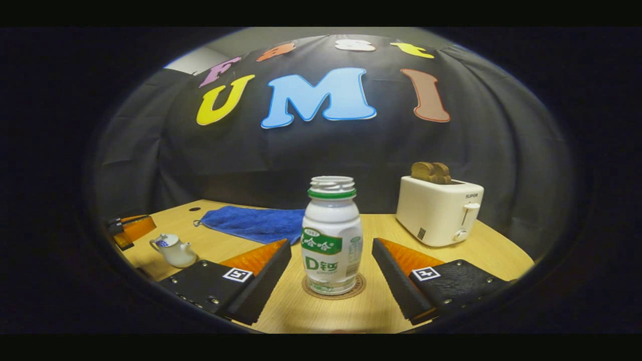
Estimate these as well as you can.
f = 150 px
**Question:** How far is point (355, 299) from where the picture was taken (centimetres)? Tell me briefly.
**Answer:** Relative to the camera, point (355, 299) sits at a depth of 15.2cm.

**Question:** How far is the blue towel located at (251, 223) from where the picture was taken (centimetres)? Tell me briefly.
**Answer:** Relative to the camera, the blue towel located at (251, 223) sits at a depth of 35.4cm.

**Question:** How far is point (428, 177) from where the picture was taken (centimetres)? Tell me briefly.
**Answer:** Relative to the camera, point (428, 177) sits at a depth of 29.1cm.

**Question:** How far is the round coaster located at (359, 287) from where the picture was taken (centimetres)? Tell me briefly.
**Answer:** Relative to the camera, the round coaster located at (359, 287) sits at a depth of 17.7cm.

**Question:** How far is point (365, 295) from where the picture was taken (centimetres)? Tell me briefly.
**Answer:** Relative to the camera, point (365, 295) sits at a depth of 15.7cm.

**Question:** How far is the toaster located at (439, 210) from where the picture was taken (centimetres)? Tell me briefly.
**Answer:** Relative to the camera, the toaster located at (439, 210) sits at a depth of 22.2cm.

